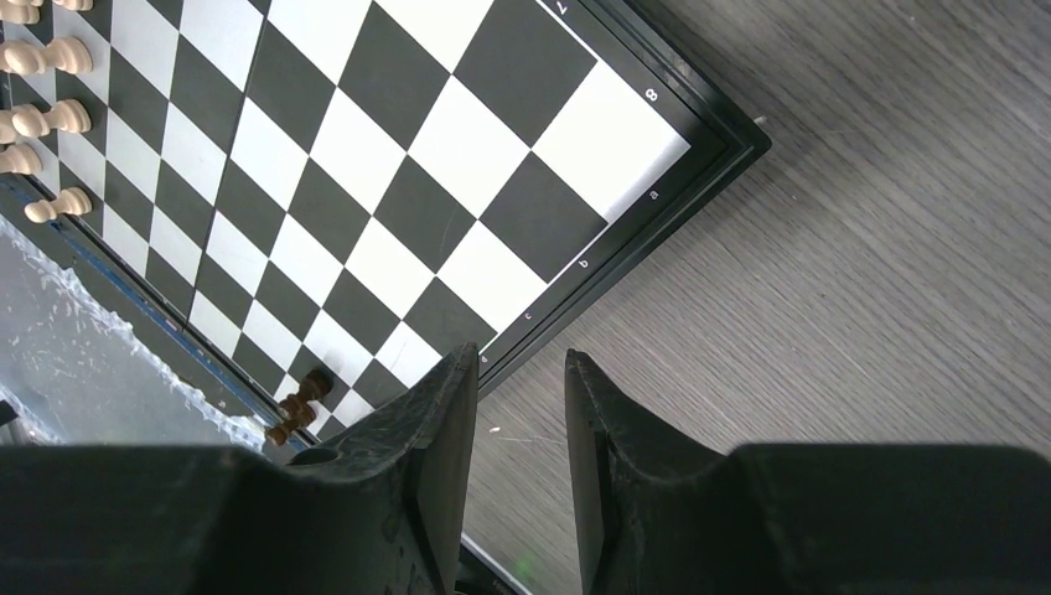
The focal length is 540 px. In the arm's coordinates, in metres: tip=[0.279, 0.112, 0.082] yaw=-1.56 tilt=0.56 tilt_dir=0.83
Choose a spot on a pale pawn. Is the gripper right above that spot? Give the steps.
Pale pawn: pixel (27, 58)
Where the gripper would land: (582, 280)
Error right in the picture ≈ -0.294 m
Error up in the picture ≈ 0.062 m
Picture right, in the arm's axes = (cos(yaw), sin(yaw)) = (cos(-1.56), sin(-1.56)) = (0.011, -1.000)
Picture up, in the arm's axes = (-sin(yaw), cos(yaw)) = (1.000, 0.011)
Move = error right · picture right + error up · picture up = -0.294 · (0.011, -1.000) + 0.062 · (1.000, 0.011) = (0.059, 0.295) m
New position = tip + move = (0.279, 0.112) + (0.059, 0.295) = (0.338, 0.407) m
Length of the move = √(0.059² + 0.295²) = 0.301 m
Lined up (within 0.02 m)? 0.301 ≥ 0.02, so no
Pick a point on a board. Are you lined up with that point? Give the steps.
Board: pixel (369, 170)
Where the gripper would land: (582, 280)
Error right in the picture ≈ -0.089 m
Error up in the picture ≈ 0.030 m
Picture right, in the arm's axes = (cos(yaw), sin(yaw)) = (cos(-1.56), sin(-1.56)) = (0.011, -1.000)
Picture up, in the arm's axes = (-sin(yaw), cos(yaw)) = (1.000, 0.011)
Move = error right · picture right + error up · picture up = -0.089 · (0.011, -1.000) + 0.030 · (1.000, 0.011) = (0.029, 0.089) m
New position = tip + move = (0.279, 0.112) + (0.029, 0.089) = (0.308, 0.201) m
Length of the move = √(0.029² + 0.089²) = 0.094 m
Lined up (within 0.02 m)? 0.094 ≥ 0.02, so no
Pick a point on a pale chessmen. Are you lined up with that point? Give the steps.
Pale chessmen: pixel (71, 203)
Where the gripper would land: (582, 280)
Error right in the picture ≈ -0.310 m
Error up in the picture ≈ -0.015 m (measured parallel to the ground, though from here the point appears above the landing spot)
Picture right, in the arm's axes = (cos(yaw), sin(yaw)) = (cos(-1.56), sin(-1.56)) = (0.011, -1.000)
Picture up, in the arm's axes = (-sin(yaw), cos(yaw)) = (1.000, 0.011)
Move = error right · picture right + error up · picture up = -0.310 · (0.011, -1.000) + (-0.015) · (1.000, 0.011) = (-0.018, 0.310) m
New position = tip + move = (0.279, 0.112) + (-0.018, 0.310) = (0.261, 0.422) m
Length of the move = √((-0.018)² + 0.310²) = 0.311 m
Lined up (within 0.02 m)? 0.311 ≥ 0.02, so no
